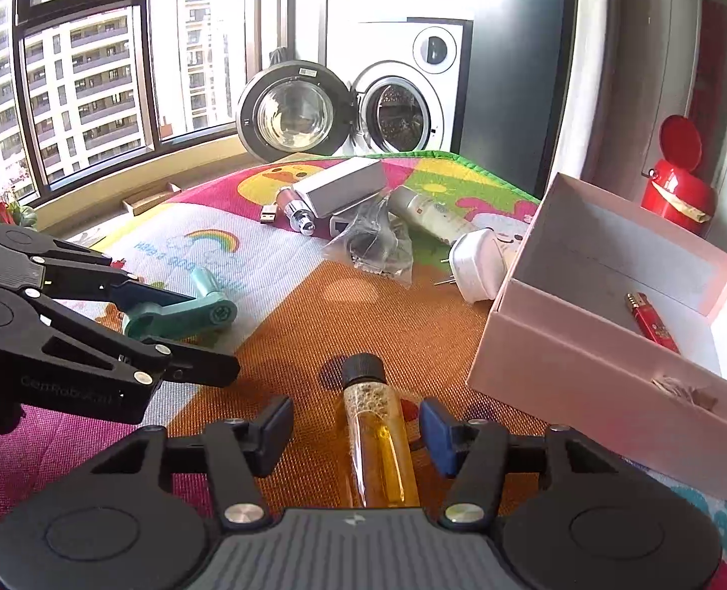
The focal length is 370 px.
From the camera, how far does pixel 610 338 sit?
130 millimetres

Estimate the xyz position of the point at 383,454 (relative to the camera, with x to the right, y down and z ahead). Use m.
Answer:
(0.007, 0.054, 0.118)

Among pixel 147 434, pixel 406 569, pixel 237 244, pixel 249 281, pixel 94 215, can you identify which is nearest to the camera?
pixel 406 569

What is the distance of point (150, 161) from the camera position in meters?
1.710

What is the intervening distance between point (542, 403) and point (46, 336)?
0.212 m

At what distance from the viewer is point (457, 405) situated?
0.179 meters

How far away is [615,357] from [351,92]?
5.417 ft

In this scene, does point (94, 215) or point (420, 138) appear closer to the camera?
point (420, 138)

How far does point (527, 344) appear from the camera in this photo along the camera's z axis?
153mm

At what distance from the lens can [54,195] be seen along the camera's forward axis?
1.400 meters

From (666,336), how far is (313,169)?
0.407 m

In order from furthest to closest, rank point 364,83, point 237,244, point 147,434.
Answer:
point 364,83
point 237,244
point 147,434

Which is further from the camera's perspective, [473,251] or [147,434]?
[473,251]

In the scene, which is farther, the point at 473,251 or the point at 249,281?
the point at 249,281

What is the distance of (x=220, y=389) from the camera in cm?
18.1

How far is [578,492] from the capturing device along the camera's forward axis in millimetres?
55

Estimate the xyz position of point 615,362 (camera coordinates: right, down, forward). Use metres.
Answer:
(0.109, 0.028, 0.132)

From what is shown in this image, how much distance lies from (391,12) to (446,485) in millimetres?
1605

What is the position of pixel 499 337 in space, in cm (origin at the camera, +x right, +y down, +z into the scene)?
(6.1, 1.9, 16.1)

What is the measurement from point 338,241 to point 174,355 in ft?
0.461

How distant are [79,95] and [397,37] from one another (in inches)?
69.60

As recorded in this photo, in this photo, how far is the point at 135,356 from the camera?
122 mm

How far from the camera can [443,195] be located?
38.9 cm
